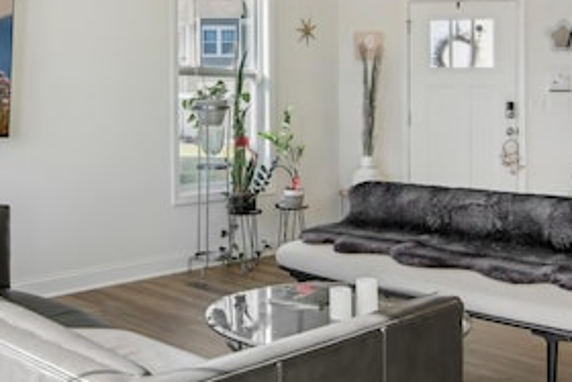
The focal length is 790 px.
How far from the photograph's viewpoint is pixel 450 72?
6.72 metres

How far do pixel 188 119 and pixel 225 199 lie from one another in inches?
26.6

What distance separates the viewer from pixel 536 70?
665cm

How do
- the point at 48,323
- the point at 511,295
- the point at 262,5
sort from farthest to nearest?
the point at 262,5
the point at 511,295
the point at 48,323

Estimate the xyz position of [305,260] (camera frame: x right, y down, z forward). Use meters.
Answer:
(0.09, 0.35, 4.12)

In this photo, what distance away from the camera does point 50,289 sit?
476 cm

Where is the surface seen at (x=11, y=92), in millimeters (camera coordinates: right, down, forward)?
(-1564, -557, 4388)

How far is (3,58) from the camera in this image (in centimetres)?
428

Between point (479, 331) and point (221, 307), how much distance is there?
1.69 m

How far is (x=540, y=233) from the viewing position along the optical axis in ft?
12.8

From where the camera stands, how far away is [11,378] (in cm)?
138

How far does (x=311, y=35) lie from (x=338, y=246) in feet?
9.35

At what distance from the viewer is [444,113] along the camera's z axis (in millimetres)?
6770

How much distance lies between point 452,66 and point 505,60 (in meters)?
0.44

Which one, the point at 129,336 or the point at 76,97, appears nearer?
the point at 129,336

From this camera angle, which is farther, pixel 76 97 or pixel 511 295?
pixel 76 97

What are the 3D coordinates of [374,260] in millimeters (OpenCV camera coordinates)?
(421, 325, 3878)

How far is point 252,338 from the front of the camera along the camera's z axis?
2682 mm

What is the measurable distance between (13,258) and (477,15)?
13.9ft

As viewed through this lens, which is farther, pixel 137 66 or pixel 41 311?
pixel 137 66

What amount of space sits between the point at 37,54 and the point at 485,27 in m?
3.81

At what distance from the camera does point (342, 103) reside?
6766mm

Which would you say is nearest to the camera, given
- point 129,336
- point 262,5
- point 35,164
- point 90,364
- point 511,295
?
point 90,364
